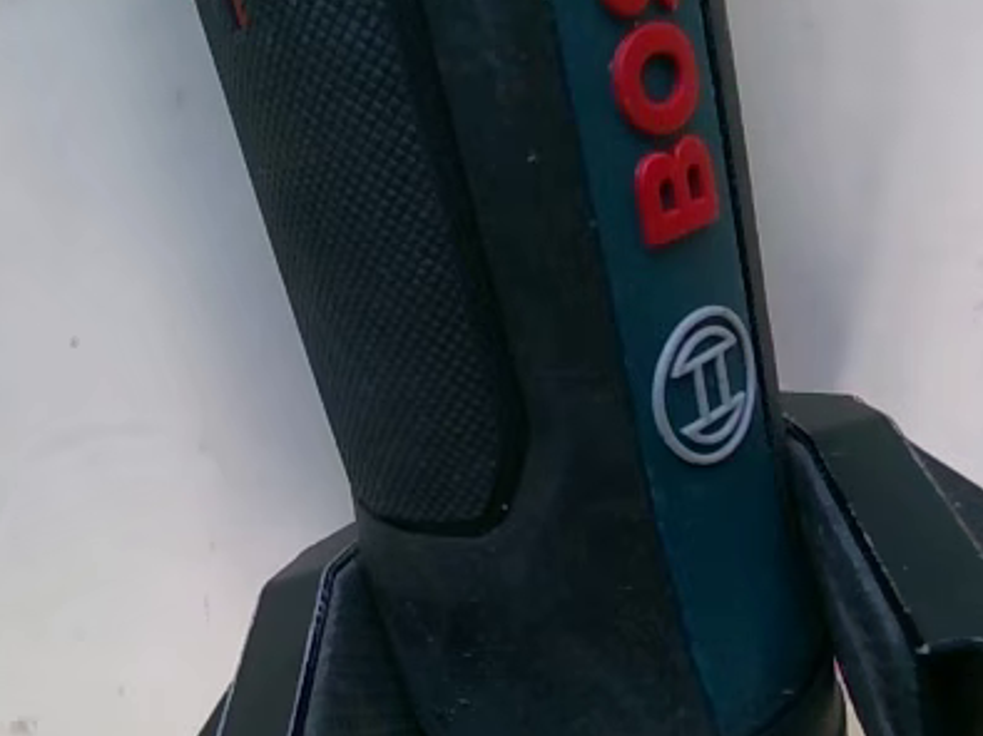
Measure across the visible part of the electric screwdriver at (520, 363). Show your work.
Physical size ≈ 3.4 cm
Edges: (321, 397), (766, 323)
Size in pixels = √((766 - 321)² + (397 - 323)²) = 451 px
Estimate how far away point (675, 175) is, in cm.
6.6
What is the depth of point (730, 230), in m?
0.071
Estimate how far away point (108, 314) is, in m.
0.094
